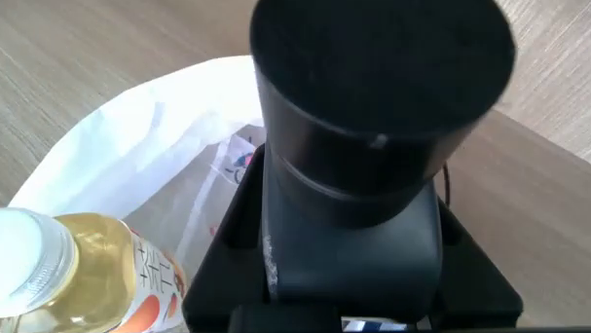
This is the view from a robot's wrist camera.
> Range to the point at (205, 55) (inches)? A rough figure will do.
The point at (205, 55) sits about 16 inches away.
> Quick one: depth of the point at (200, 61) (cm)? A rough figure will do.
It's 41 centimeters away.
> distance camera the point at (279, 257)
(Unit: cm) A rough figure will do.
7 centimeters from the camera.
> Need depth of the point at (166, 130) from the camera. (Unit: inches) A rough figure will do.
11 inches, roughly.
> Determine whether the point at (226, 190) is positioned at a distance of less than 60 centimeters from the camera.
yes
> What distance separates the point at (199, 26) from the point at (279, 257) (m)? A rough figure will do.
Straight line: 0.45 meters.
